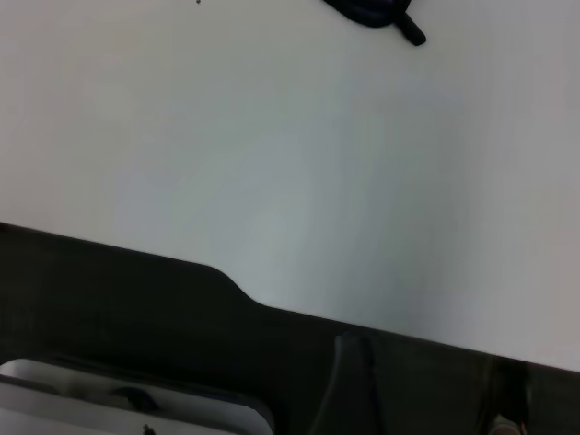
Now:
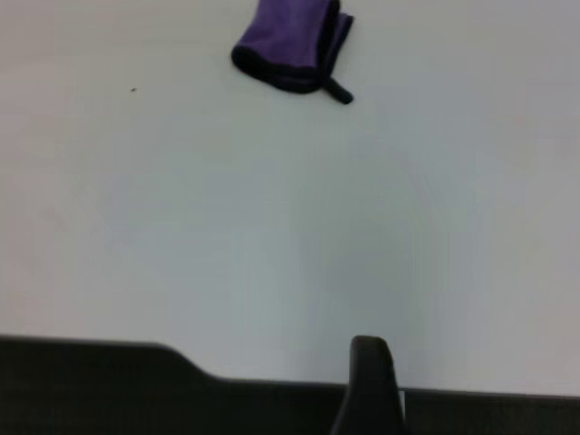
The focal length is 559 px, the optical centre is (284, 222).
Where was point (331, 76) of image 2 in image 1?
[406, 12]
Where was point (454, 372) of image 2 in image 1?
[465, 333]
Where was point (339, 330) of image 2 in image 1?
[369, 282]
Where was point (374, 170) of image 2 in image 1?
[431, 126]
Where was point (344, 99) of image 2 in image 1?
[415, 41]
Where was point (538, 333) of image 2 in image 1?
[550, 308]
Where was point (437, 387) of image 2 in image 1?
[448, 343]
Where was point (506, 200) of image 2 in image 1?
[557, 174]
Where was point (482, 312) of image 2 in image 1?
[504, 282]
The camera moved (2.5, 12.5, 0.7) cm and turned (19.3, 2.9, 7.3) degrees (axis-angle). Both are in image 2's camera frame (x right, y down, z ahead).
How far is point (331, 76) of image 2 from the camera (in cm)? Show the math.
Same point in image 1: (406, 12)
Lens distortion: small
Without the rotation = (406, 12) rotated by (-19.3, -2.9, -7.3) degrees = (355, 199)
Disparity in y = 199 - 76 = 123 px
Pixels from centre = 199 - 222 = -23 px
Depth = (focal length × move down - pixels from centre × move ahead) / disparity = (559 × 12.5 - (-23) × 0.7) / 123 = (6987.5 - (-16.1)) / 123 = 7003.6 / 123 = 56.9 cm
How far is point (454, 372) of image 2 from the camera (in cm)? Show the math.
Same point in image 1: (465, 333)
Lens distortion: small
Without the rotation = (465, 333) rotated by (-19.3, -2.9, -7.3) degrees = (482, 520)
Disparity in y = 520 - 372 = 148 px
Pixels from centre = 520 - 222 = 298 px
Depth = (focal length × move down - pixels from centre × move ahead) / disparity = (559 × 12.5 - 298 × 0.7) / 148 = (6987.5 - 208.6) / 148 = 6778.9 / 148 = 45.8 cm
